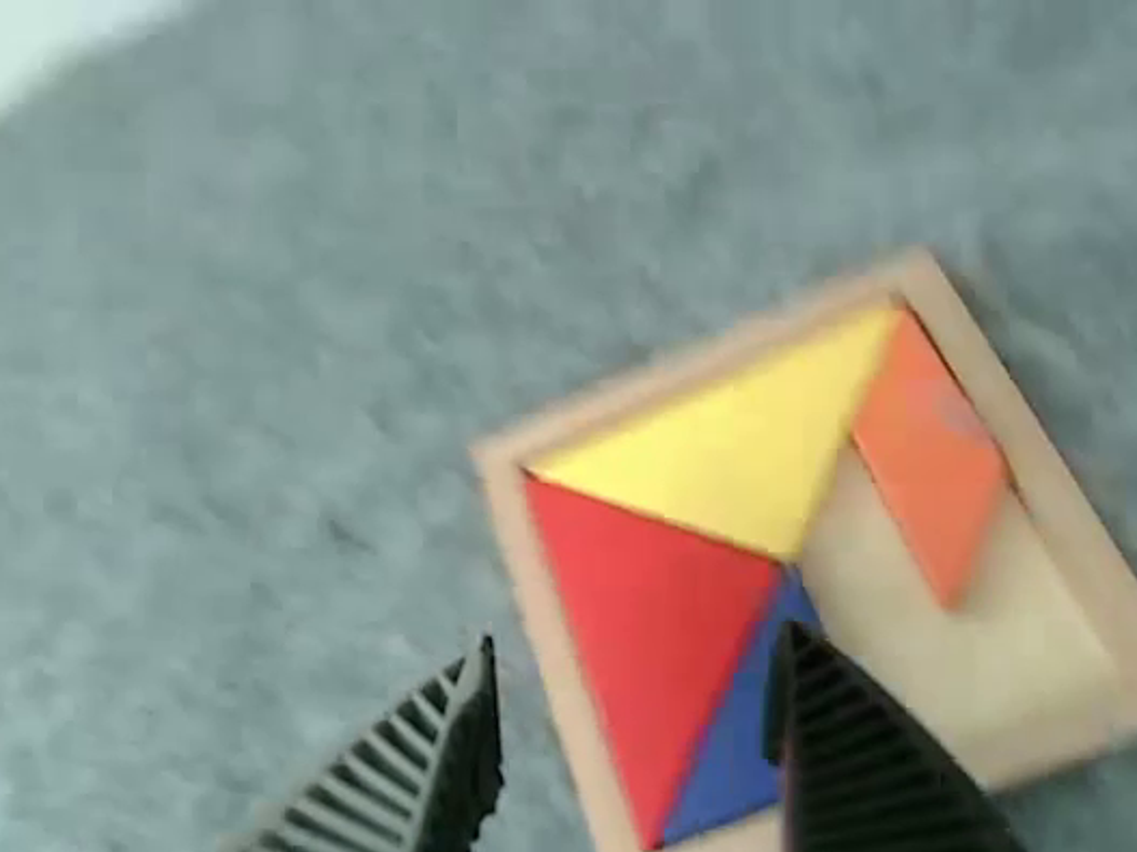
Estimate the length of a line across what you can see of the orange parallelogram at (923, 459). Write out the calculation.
Real span: about 2.6 cm
Opposite edges: (876, 484), (985, 427)
Span in the image = sqrt((985 - 876)^2 + (484 - 427)^2) = 123 px
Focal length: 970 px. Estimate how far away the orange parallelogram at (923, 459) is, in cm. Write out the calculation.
Depth = focal length * real span / span in the image = 970 * 2.6 / 123 = 20.5 cm
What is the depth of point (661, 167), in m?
0.28
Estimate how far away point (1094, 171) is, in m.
0.24
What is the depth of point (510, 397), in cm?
26.2
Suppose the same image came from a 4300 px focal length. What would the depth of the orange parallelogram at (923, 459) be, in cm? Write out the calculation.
Depth = focal length * real span / span in the image = 4300 * 2.6 / 123 = 90.9 cm
